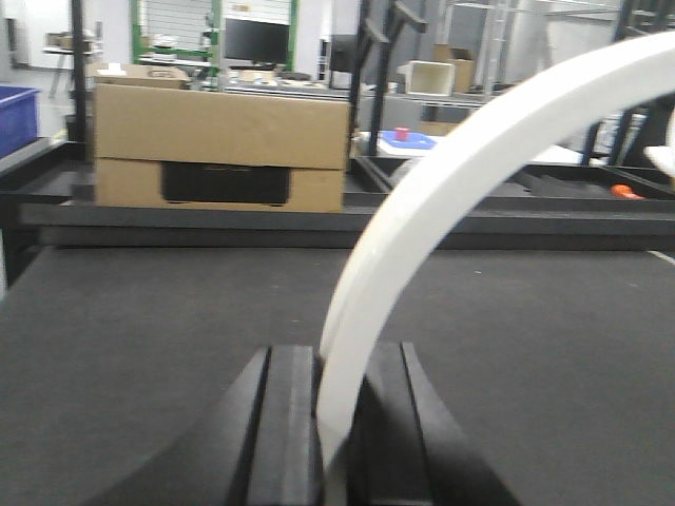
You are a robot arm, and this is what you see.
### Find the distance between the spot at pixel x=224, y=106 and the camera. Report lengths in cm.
95 centimeters

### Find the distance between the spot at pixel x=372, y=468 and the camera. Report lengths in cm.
7 centimeters

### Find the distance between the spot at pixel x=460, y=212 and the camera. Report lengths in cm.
8 centimeters

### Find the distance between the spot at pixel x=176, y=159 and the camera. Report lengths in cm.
96 centimeters

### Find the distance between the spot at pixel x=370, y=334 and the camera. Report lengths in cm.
9 centimeters

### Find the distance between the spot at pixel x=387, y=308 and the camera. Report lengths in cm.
8 centimeters

